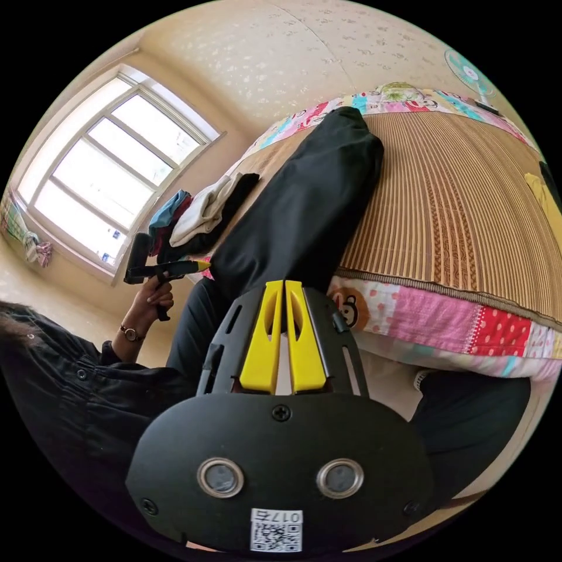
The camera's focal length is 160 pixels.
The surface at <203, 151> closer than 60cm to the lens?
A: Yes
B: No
B
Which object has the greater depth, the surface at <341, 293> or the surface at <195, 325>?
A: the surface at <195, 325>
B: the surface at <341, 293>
A
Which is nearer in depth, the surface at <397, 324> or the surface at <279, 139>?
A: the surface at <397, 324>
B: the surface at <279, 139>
A
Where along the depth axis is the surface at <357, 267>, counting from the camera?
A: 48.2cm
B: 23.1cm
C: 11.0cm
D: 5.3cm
B
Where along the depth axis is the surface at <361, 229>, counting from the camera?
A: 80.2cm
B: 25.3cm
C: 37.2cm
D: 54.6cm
B
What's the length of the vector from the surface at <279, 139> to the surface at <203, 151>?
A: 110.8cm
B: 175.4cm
A
